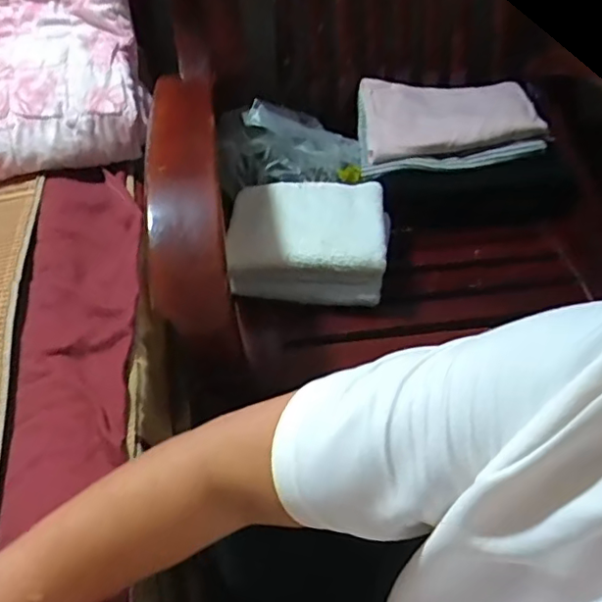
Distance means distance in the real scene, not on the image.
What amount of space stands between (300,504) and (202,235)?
0.942 feet

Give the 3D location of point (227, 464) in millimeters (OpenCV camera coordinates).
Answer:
(-46, 102, 382)

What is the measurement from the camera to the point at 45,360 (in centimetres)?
58.4

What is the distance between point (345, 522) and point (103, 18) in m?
0.767

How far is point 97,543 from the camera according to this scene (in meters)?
0.389

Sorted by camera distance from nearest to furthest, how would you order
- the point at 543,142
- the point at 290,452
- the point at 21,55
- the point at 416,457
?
the point at 416,457 → the point at 290,452 → the point at 21,55 → the point at 543,142

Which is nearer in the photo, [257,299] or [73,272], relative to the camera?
[73,272]

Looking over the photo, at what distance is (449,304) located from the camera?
30.92 inches

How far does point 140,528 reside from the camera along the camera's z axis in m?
0.389

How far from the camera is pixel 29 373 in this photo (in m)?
0.576

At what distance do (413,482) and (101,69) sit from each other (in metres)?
0.678

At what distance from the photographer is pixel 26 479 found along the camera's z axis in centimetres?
52.1

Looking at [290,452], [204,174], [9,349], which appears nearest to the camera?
[290,452]

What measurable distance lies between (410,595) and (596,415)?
18.1cm

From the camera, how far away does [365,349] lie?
2.442 feet

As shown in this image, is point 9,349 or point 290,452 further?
point 9,349

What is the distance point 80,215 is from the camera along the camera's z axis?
2.341ft

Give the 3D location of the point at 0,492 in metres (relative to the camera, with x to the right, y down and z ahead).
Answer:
(-0.252, 0.161, 0.514)

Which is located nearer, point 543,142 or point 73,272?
point 73,272

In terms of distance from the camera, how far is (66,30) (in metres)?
0.828

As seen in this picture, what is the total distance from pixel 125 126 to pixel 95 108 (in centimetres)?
4.2

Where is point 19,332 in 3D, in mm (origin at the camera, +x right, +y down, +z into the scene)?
(-279, 32, 607)

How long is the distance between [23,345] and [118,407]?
124mm
